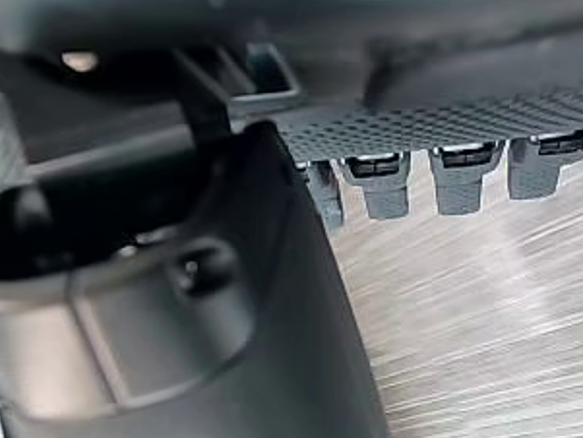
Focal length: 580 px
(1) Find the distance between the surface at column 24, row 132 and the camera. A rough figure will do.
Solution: 0.06 meters
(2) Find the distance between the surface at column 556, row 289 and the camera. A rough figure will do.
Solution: 0.63 meters
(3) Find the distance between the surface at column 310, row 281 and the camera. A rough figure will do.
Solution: 0.06 meters
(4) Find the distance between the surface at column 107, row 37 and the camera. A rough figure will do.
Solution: 0.06 meters
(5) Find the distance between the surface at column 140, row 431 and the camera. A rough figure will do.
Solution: 0.05 meters
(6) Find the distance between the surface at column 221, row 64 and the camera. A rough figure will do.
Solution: 0.06 meters
